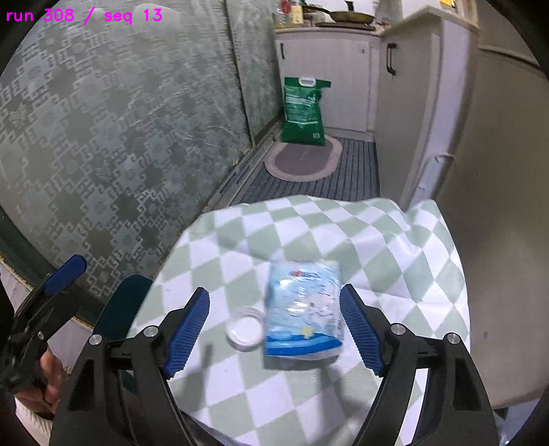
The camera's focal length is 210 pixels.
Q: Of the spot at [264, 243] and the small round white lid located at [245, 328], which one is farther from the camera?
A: The spot at [264, 243].
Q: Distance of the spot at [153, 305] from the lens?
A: 0.157 m.
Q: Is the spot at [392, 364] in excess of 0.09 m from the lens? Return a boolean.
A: False
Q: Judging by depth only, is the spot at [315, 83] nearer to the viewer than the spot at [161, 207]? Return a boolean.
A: False
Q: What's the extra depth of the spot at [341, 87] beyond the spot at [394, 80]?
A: 0.447 m.
